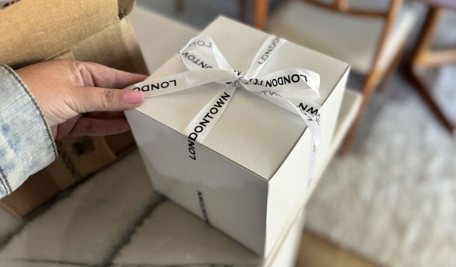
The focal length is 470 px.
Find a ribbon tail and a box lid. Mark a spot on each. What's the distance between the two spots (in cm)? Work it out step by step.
Ribbon tail: pixel (180, 81), depth ≈ 34.4 cm
Box lid: pixel (246, 110), depth ≈ 33.8 cm
Difference in the image plane ≈ 5.2 cm
Depth difference = 34.4 - 33.8 = 0.6 cm
Distance = √(difference in the image plane² + depth difference²) = √(5.2² + 0.6²) = 5.2 cm
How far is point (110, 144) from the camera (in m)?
0.428
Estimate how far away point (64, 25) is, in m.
0.338
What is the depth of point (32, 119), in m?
0.324
